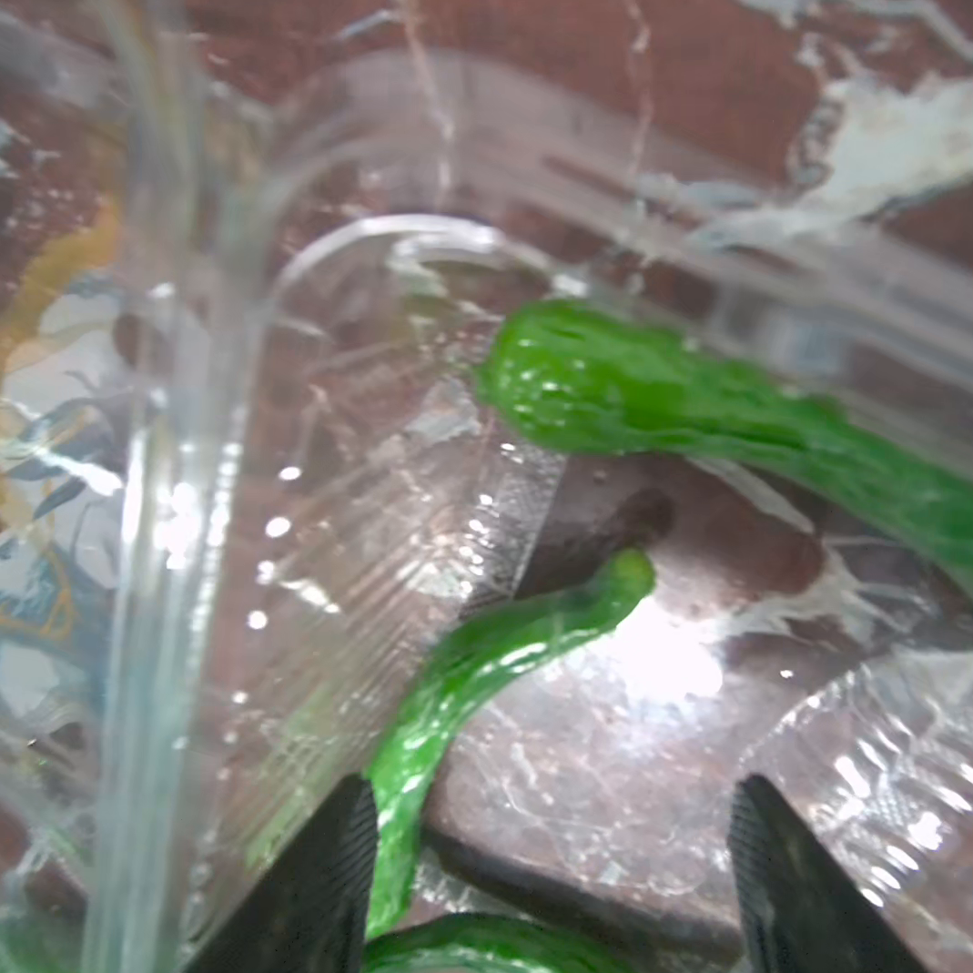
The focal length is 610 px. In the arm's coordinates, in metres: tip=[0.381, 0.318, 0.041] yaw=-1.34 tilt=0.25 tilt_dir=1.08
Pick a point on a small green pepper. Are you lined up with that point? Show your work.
Small green pepper: at (597, 384)
Spot straight below the gripper: (579, 691)
Gap right in the image ~ 0.003 m
Gap up in the image ~ 0.058 m
Image right, in the arm's axes = (cos(yaw), sin(yaw)) = (cos(-1.34), sin(-1.34)) = (0.229, -0.973)
Image up, in the arm's axes = (-sin(yaw), cos(yaw)) = (0.973, 0.229)
Move = gap right * image right + gap up * image up = 0.003 * (0.229, -0.973) + 0.058 * (0.973, 0.229) = (0.057, 0.010) m
Target = tip + move = (0.381, 0.318) + (0.057, 0.010) = (0.438, 0.328) m
Length of the move = sqrt(0.057**2 + 0.010**2) = 0.058 m
Lined up (within 0.02 m)? 0.058 >= 0.02, so no
